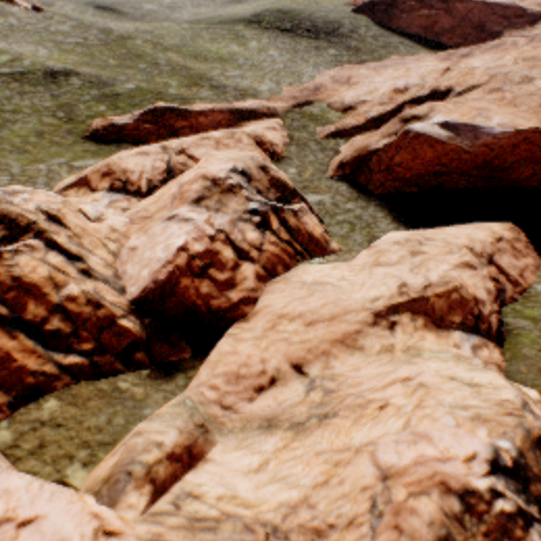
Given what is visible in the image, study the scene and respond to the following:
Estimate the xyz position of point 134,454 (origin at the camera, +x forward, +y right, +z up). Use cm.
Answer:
(2703, -537, -708)

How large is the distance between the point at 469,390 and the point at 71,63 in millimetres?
59794

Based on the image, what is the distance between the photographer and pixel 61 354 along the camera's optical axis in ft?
108

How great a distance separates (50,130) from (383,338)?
38.3 m

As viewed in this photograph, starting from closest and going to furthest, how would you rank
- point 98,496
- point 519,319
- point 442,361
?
1. point 98,496
2. point 442,361
3. point 519,319

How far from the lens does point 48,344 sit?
3280cm

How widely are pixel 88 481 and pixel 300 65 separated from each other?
59.2m

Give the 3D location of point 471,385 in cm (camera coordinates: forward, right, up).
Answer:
(2598, 767, -427)

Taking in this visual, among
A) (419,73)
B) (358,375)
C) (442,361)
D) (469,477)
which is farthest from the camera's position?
(419,73)

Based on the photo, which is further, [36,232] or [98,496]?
[36,232]

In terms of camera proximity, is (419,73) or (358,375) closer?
(358,375)

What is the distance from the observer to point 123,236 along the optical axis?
1638 inches

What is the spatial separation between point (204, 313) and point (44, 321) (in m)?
8.25

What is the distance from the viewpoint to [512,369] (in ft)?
115

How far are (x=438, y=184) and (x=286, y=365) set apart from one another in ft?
82.8

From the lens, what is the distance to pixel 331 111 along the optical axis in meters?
64.5

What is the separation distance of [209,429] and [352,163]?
1159 inches

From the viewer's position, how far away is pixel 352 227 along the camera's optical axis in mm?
47628

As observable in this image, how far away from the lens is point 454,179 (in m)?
51.4

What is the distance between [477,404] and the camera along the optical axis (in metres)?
24.7

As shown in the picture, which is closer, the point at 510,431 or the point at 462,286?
the point at 510,431

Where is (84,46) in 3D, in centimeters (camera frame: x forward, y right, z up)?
(7516, -2166, 2625)

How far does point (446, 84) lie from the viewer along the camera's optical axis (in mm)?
59473
